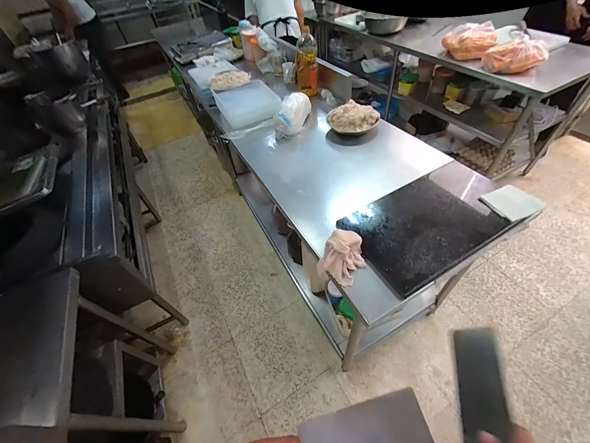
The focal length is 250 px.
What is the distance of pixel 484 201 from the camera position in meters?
0.821

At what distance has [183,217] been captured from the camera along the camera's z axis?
222.8 cm

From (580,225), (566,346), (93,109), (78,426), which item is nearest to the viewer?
(78,426)

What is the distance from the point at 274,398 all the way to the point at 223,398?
0.865 feet

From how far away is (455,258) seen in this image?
712 mm

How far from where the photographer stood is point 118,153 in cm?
191.7

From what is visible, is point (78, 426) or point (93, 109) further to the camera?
point (93, 109)

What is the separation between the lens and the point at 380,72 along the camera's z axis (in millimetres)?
2414

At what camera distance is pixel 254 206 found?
190.0 centimetres

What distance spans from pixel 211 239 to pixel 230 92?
108.1 centimetres

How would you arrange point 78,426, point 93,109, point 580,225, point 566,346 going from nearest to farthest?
point 78,426 < point 566,346 < point 580,225 < point 93,109

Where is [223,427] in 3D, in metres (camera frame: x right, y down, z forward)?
(-0.347, 0.991, 1.223)

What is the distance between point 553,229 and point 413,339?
1.380m

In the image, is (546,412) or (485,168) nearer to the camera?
(546,412)

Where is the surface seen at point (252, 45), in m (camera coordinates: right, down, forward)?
(-0.326, -1.353, 1.956)

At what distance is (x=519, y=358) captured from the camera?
1303 mm

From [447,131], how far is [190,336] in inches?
98.14

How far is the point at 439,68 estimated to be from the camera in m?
2.012

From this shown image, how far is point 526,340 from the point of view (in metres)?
1.345

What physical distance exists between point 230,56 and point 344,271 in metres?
2.237

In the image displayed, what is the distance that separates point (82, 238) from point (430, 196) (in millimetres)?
1393

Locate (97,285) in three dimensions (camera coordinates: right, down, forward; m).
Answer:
(-0.798, 0.259, 1.027)

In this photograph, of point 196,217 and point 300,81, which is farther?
point 196,217
